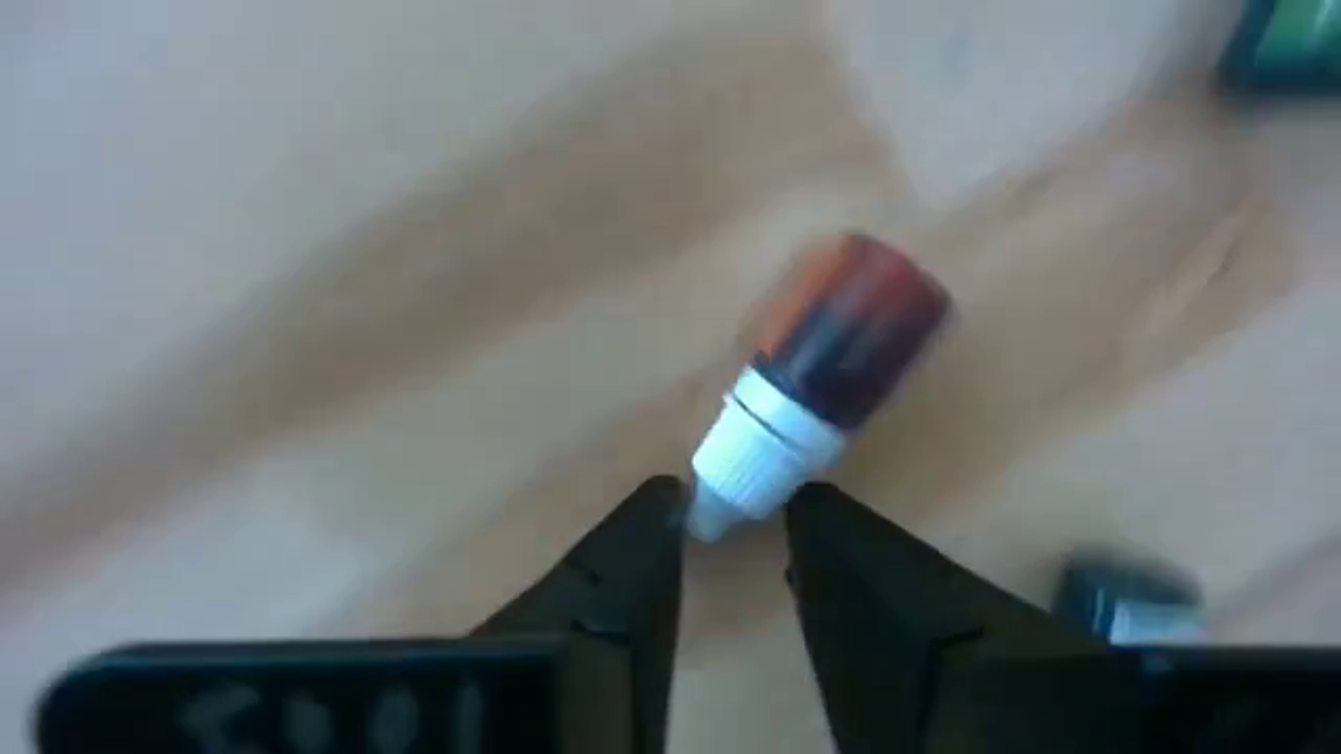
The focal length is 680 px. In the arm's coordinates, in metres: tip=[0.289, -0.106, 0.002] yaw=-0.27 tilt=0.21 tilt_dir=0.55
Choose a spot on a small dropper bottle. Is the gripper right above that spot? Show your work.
Small dropper bottle: pixel (826, 359)
Spot straight below the gripper: (739, 502)
Offset right in the picture ≈ 0.009 m
Offset up in the picture ≈ 0.025 m
Picture right, in the arm's axes = (cos(yaw), sin(yaw)) = (cos(-0.27), sin(-0.27)) = (0.964, -0.267)
Picture up, in the arm's axes = (-sin(yaw), cos(yaw)) = (0.267, 0.964)
Move = offset right * picture right + offset up * picture up = 0.009 * (0.964, -0.267) + 0.025 * (0.267, 0.964) = (0.015, 0.022) m
New position = tip + move = (0.289, -0.106) + (0.015, 0.022) = (0.304, -0.084) m
Distance to move = sqrt(0.015^2 + 0.022^2) = 0.027 m
Lined up (within 0.02 m)? 0.027 >= 0.02, so no
